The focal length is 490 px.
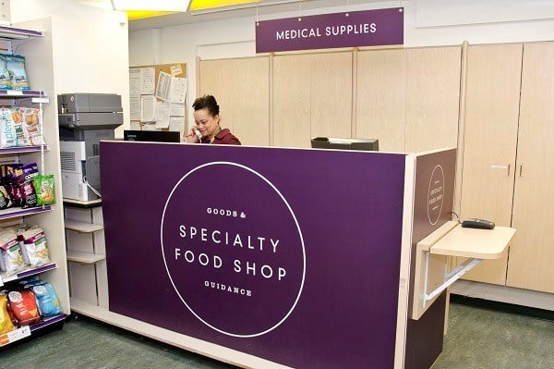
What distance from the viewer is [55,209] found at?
137 inches

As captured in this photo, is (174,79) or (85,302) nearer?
(85,302)

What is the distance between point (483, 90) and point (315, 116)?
151 cm

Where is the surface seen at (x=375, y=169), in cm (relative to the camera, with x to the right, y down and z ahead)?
(49, -7, 244)

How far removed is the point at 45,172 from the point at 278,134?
226cm

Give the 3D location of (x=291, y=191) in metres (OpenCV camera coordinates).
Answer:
(0.08, 0.04, 2.71)

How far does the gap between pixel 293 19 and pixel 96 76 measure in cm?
193

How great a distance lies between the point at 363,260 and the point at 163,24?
454 cm

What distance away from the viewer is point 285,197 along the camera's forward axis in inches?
108

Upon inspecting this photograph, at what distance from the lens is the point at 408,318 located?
2457mm

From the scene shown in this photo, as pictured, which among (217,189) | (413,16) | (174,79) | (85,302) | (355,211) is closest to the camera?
(355,211)

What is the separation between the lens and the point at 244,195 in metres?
2.88

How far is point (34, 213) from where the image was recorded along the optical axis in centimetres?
337

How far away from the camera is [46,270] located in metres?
3.49

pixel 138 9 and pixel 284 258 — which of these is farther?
pixel 138 9

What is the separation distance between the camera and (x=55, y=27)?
4.12 m

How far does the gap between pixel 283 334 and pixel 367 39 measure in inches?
82.0

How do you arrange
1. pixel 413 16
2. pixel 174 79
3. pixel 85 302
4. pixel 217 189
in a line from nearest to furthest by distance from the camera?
pixel 217 189 → pixel 85 302 → pixel 413 16 → pixel 174 79

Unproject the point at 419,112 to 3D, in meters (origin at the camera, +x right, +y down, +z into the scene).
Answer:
(1.24, -0.63, 4.29)

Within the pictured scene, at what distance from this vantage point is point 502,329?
3.73 m

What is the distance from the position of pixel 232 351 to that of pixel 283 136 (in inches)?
98.1

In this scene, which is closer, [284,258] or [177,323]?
[284,258]

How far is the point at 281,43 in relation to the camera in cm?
380
